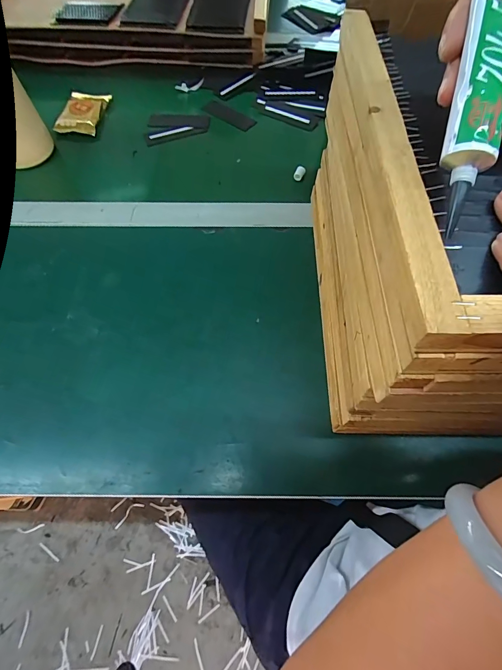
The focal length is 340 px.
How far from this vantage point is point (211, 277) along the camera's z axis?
1.259 ft

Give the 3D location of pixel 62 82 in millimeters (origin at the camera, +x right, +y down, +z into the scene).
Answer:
(-350, -469, 634)

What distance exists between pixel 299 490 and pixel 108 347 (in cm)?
22.6

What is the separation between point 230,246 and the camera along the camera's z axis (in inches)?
15.86

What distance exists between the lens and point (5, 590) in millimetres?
879

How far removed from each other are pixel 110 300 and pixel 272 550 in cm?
33.9

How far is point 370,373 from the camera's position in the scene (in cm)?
21.6

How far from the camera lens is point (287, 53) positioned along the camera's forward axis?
608mm

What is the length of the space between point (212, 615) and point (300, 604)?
654 mm

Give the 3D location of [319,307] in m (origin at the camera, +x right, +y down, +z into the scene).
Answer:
(0.073, -0.030, 0.363)

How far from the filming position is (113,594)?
870 mm

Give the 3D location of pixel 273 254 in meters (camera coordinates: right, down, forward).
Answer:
(0.027, -0.093, 0.396)

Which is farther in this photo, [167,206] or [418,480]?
[167,206]

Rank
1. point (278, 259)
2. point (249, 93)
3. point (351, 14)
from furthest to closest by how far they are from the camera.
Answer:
point (249, 93)
point (278, 259)
point (351, 14)

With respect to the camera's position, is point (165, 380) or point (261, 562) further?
point (261, 562)

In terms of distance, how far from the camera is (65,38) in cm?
58.4

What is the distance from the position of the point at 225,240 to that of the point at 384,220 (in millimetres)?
246

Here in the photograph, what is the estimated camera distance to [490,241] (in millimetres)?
177

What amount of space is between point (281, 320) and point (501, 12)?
0.844 ft

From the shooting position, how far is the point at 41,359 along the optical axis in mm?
339

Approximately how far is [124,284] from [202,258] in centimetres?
9.2

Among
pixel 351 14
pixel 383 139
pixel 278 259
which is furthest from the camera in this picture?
pixel 278 259

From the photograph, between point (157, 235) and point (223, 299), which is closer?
point (223, 299)
